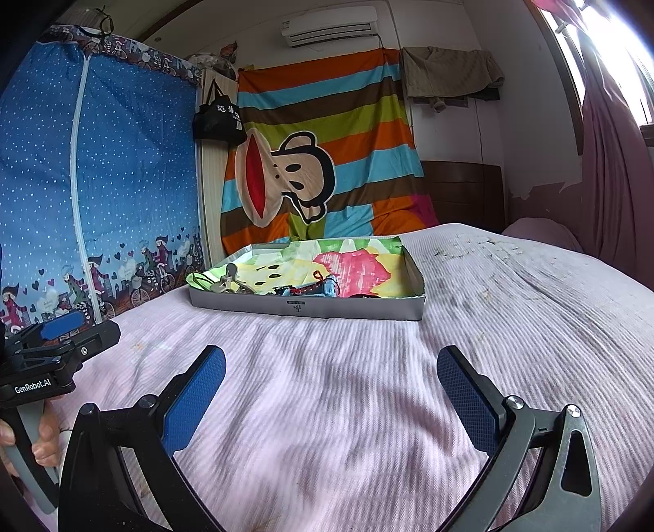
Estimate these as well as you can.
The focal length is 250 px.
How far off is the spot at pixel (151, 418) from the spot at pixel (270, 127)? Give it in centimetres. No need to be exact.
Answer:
Around 185 cm.
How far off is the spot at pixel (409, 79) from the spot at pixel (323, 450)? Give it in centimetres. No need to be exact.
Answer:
Around 199 cm.
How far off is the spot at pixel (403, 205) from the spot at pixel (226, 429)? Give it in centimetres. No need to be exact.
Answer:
Around 147 cm.
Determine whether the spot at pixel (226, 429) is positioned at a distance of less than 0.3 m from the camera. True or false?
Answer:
true
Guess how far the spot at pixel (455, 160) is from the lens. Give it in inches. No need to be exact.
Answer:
The spot at pixel (455, 160) sits about 58 in away.
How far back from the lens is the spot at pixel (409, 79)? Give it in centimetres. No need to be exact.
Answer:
131 cm or so.
